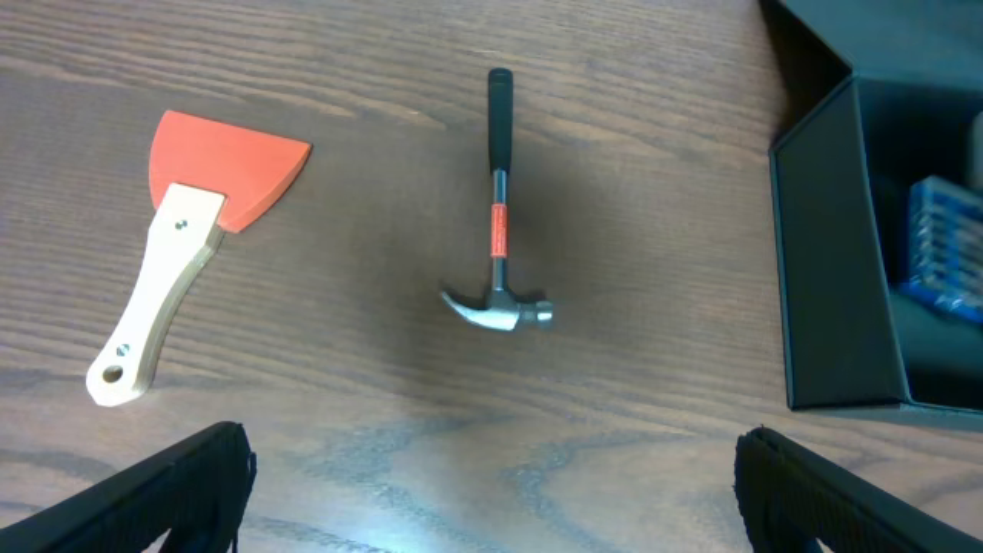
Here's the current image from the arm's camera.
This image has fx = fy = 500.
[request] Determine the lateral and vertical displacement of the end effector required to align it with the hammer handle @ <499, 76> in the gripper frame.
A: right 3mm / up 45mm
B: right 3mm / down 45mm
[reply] A
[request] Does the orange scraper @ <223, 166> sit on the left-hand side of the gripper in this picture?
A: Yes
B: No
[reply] A
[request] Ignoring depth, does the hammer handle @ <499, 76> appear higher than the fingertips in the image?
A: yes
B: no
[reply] A
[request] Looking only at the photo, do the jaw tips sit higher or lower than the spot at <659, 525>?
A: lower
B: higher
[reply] B
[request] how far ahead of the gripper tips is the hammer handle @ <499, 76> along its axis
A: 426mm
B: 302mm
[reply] B
